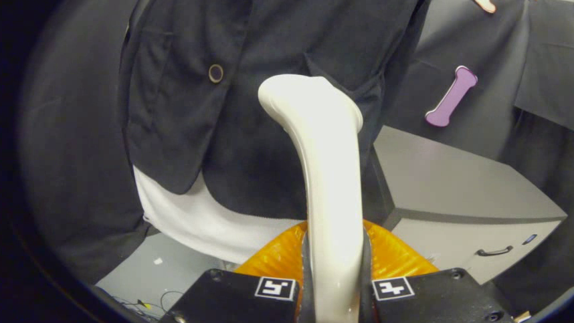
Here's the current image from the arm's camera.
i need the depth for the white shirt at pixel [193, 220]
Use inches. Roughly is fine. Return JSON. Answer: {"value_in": 13}
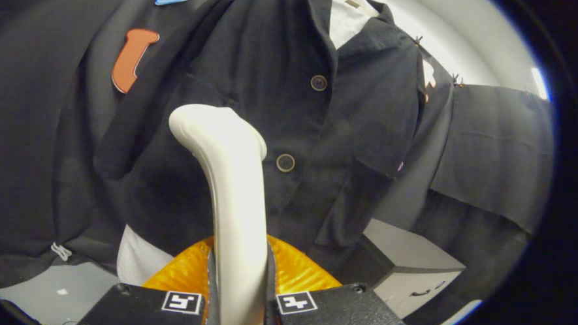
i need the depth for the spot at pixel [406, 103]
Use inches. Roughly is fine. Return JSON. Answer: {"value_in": 13}
